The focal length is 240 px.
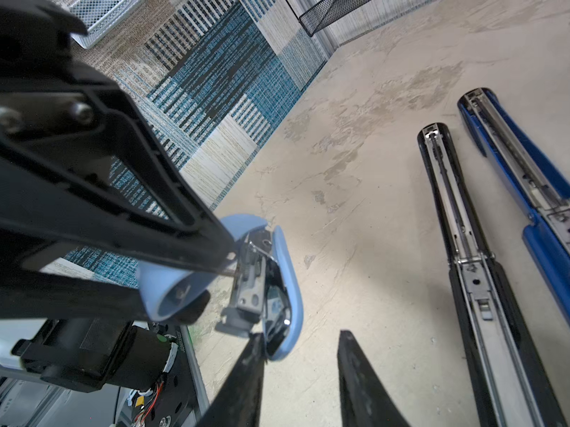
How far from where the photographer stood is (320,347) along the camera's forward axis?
0.213 m

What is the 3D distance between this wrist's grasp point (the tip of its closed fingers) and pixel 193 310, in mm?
44

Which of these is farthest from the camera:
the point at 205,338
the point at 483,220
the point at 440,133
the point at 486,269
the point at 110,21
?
the point at 110,21

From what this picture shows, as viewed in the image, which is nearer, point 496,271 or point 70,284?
point 70,284

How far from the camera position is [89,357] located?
26.6 cm

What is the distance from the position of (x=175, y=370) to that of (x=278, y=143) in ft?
1.435

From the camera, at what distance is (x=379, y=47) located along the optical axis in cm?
48.7

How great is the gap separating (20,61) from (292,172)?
365mm

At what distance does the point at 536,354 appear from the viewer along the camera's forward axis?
11.1 centimetres

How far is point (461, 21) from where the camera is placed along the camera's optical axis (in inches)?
13.42

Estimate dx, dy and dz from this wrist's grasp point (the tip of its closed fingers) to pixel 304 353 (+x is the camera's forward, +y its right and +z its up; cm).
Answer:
(12.5, 1.3, -7.0)

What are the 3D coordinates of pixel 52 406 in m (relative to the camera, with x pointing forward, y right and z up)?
(0.541, -0.478, -0.374)

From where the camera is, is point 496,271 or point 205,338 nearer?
point 496,271

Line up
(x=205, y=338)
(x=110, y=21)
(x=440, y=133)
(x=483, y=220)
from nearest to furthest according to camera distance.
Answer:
1. (x=483, y=220)
2. (x=440, y=133)
3. (x=205, y=338)
4. (x=110, y=21)

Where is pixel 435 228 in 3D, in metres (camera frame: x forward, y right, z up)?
(0.198, 0.130, -0.012)

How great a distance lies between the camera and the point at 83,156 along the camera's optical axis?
94mm

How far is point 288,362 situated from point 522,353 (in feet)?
0.576

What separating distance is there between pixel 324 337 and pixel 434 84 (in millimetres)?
320

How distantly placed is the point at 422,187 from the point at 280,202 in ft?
0.738

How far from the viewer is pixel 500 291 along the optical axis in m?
0.126

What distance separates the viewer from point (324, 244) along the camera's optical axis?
279mm

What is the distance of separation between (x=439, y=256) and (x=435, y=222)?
31 mm

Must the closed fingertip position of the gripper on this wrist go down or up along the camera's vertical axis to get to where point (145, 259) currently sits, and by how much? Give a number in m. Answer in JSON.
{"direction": "up", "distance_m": 0.036}

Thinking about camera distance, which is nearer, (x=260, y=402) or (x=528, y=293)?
(x=260, y=402)

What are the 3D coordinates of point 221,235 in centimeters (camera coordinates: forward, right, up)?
(9.0, -2.3, -0.7)

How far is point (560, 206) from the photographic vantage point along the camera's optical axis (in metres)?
0.128

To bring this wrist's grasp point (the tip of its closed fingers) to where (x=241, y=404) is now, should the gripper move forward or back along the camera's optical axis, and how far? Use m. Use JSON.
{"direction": "back", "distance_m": 0.032}
